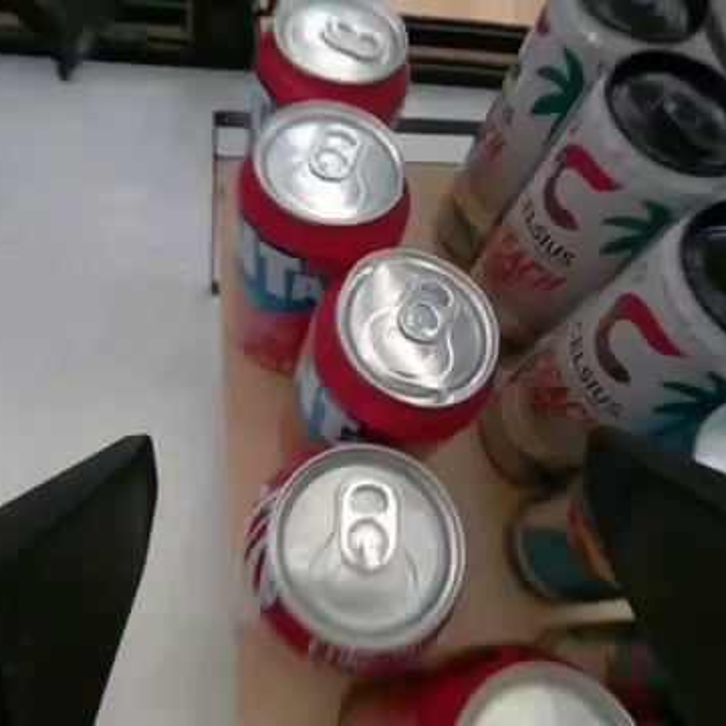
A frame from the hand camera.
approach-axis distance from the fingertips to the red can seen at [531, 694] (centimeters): 2.8
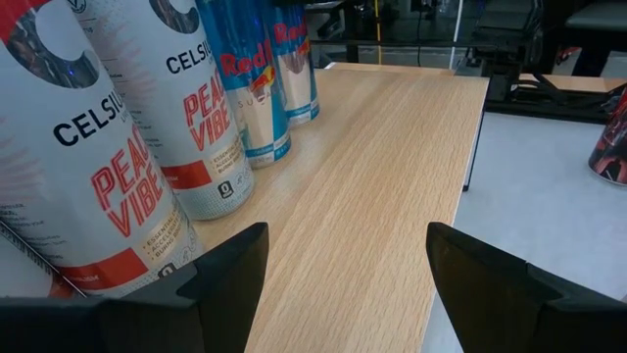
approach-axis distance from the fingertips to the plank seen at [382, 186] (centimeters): 9.7
